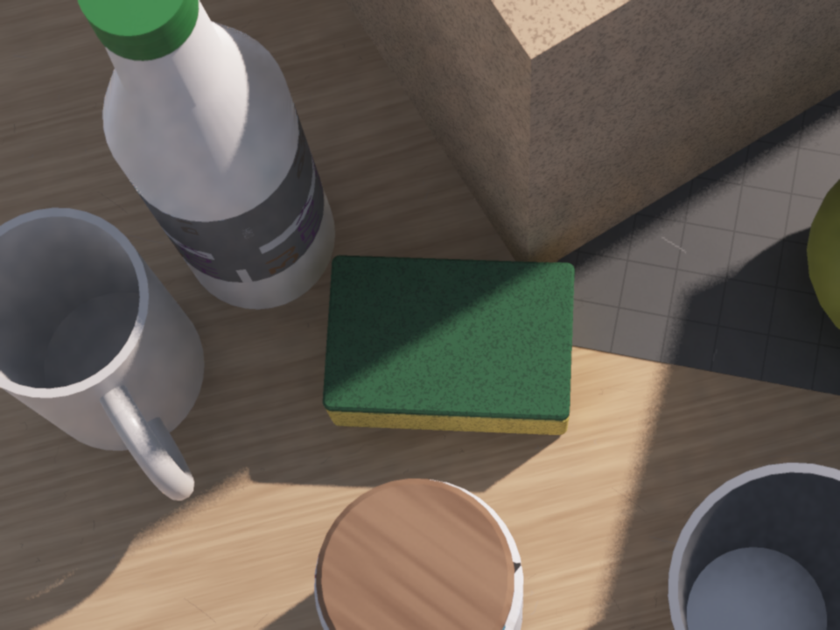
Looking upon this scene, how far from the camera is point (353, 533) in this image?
51.1 cm

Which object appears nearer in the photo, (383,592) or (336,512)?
(383,592)

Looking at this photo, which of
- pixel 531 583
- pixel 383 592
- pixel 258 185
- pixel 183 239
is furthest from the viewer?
pixel 531 583

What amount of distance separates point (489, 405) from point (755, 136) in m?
0.156

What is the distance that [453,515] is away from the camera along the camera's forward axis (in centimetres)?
51.1

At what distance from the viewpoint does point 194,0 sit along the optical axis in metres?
0.461

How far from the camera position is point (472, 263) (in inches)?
24.79

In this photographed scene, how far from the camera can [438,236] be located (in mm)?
672

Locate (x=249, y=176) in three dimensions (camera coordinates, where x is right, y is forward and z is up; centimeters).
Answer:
(-5.3, 53.4, 4.3)

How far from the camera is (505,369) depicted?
2.032 feet

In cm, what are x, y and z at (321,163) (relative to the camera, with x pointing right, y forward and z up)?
(-3.9, 68.2, 6.1)

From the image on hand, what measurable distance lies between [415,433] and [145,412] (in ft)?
0.342

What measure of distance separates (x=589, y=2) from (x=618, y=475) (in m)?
0.240

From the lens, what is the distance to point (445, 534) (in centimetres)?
51.0

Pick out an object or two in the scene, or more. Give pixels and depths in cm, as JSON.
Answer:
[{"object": "mug", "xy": [84, 328], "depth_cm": 66.6}]

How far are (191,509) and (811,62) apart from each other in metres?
0.284

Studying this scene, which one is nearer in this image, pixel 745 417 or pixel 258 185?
pixel 258 185

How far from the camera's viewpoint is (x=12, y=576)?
648mm
